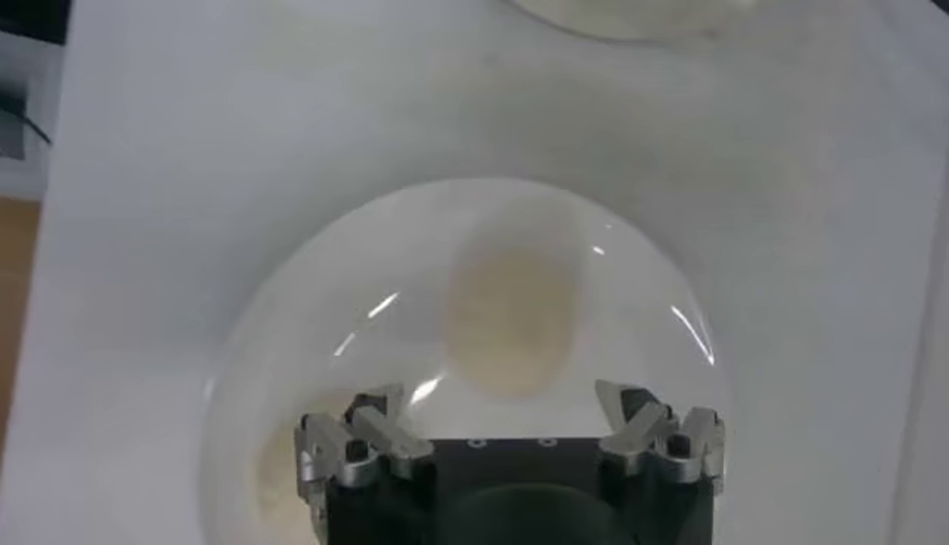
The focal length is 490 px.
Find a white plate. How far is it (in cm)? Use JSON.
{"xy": [466, 259], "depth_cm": 28.6}
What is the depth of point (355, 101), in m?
0.279
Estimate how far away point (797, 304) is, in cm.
34.7
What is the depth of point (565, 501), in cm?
13.3
